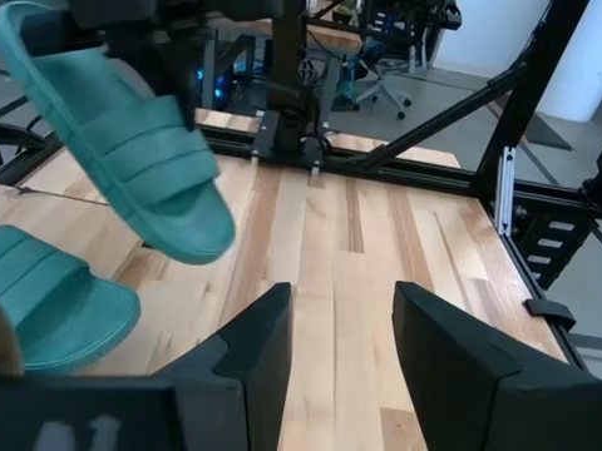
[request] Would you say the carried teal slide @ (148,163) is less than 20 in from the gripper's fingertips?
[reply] Yes.
